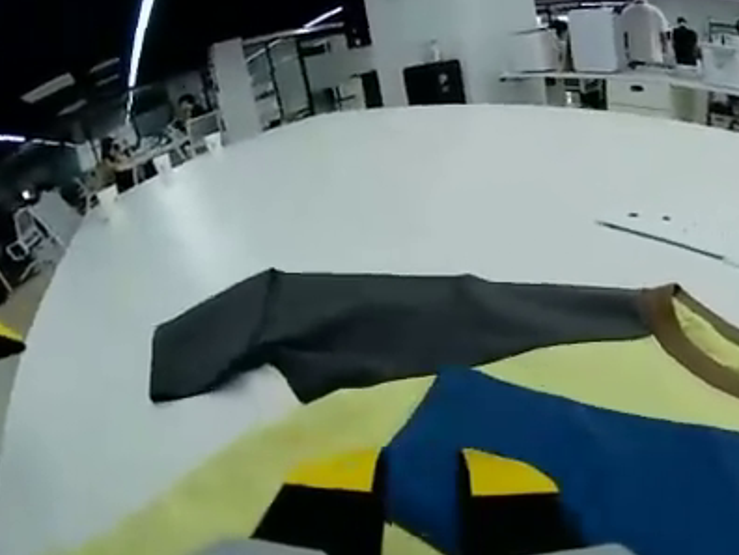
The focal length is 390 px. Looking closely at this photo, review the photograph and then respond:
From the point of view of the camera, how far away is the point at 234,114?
540.0 cm

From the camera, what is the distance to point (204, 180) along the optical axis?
0.91m

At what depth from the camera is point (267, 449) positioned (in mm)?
184

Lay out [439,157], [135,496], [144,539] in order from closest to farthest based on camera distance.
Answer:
[144,539], [135,496], [439,157]

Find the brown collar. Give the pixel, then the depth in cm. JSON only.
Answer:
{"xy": [738, 359], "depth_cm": 13.8}

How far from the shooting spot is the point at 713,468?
0.10 m

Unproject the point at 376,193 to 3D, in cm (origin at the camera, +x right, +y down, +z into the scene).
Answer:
(0.8, -10.6, 49.1)

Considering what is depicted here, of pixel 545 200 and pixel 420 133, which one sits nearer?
pixel 545 200

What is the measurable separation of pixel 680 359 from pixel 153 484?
11.55 inches

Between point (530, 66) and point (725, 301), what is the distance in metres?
2.52

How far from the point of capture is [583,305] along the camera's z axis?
0.22m

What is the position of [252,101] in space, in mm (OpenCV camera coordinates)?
(-1867, -2691, 5501)

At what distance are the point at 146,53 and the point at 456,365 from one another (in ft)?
21.62

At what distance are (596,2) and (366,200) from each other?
6.28 m

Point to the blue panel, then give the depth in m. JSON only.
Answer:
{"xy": [691, 481], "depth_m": 0.100}

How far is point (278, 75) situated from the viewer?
213.73 inches

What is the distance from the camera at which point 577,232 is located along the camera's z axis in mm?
299

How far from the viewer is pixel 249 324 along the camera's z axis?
11.03 inches

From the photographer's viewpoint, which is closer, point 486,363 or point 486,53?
point 486,363
